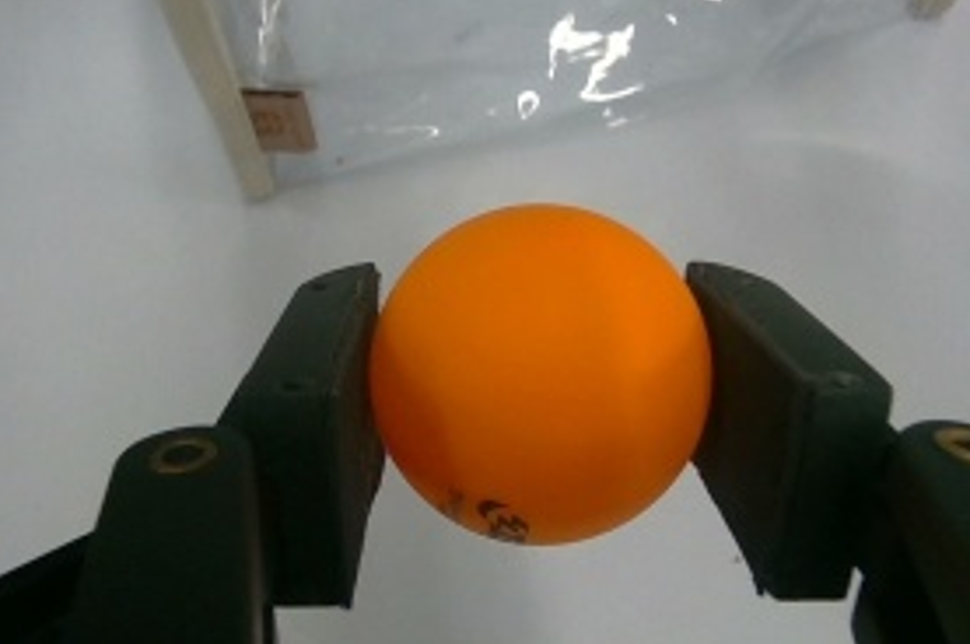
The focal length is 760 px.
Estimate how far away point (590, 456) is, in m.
0.087
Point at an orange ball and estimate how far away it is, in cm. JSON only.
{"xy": [537, 348], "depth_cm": 8.7}
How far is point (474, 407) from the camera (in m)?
0.088
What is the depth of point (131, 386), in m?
0.259
